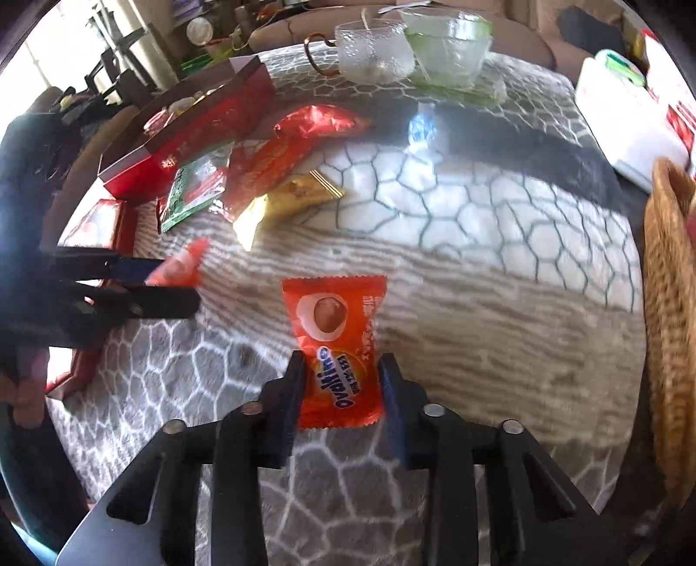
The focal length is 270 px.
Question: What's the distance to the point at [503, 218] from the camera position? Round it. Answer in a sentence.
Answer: From the viewpoint of this photo, the point at [503, 218] is 6 in away.

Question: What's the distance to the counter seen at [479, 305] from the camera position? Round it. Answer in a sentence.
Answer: From the viewpoint of this photo, the counter seen at [479, 305] is 5 in away.

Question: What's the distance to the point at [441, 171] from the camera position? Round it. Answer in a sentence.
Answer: From the viewpoint of this photo, the point at [441, 171] is 7 in away.

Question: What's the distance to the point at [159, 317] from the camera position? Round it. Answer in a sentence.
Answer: From the viewpoint of this photo, the point at [159, 317] is 5 in away.

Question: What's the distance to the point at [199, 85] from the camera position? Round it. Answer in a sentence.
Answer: From the viewpoint of this photo, the point at [199, 85] is 12 in away.

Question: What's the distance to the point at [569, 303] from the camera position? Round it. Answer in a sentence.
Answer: From the viewpoint of this photo, the point at [569, 303] is 5 in away.

